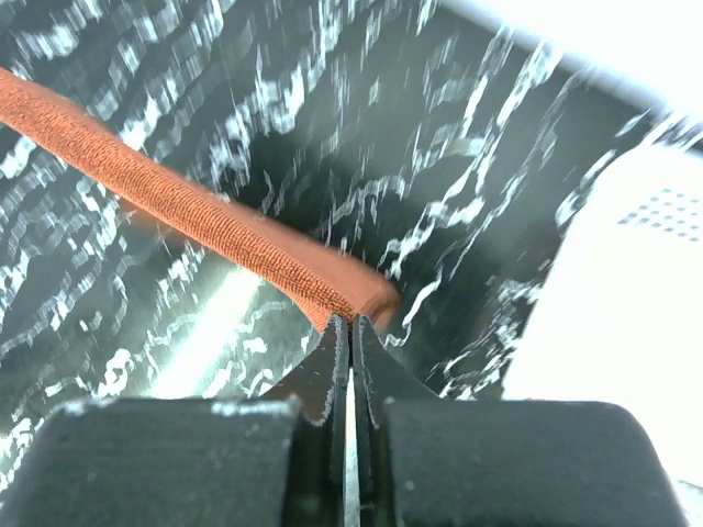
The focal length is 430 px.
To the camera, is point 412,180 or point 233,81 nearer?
point 412,180

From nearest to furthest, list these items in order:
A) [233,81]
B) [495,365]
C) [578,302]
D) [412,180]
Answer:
1. [578,302]
2. [495,365]
3. [412,180]
4. [233,81]

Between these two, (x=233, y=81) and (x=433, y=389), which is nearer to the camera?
(x=433, y=389)

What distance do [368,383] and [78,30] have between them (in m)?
0.60

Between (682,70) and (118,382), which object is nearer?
(682,70)

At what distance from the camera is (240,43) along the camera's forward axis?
47.2 centimetres

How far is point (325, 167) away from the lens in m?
0.44

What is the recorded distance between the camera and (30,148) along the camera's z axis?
484 mm

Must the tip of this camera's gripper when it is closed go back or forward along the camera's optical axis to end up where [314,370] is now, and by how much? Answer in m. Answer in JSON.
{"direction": "back", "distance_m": 0.054}

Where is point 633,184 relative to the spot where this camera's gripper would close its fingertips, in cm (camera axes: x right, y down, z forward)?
(20.8, -8.1, 16.7)

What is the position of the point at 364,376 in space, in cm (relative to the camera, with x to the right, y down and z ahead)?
(0.2, 2.3, 9.2)

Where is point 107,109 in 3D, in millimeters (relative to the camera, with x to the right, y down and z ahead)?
(-280, -179, 479)

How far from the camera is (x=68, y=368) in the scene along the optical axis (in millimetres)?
448

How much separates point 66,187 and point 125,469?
54.7cm

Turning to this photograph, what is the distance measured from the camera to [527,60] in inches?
17.12

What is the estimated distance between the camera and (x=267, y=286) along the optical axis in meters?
0.44

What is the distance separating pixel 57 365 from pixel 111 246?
137 millimetres

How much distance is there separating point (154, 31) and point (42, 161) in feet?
0.64

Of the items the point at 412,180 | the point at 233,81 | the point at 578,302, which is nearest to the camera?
the point at 578,302

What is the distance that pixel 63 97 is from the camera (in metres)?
0.49

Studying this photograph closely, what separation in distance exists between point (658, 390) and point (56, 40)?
2.373 feet

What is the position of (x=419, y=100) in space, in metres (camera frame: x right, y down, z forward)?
(0.065, -0.173, 0.442)

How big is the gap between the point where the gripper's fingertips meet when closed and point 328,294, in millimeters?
18

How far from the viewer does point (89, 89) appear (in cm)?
48.5

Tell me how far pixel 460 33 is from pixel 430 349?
328 millimetres

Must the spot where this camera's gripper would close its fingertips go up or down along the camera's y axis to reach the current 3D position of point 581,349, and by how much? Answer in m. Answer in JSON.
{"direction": "down", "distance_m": 0.050}

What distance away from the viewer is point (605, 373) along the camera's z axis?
14.28 inches
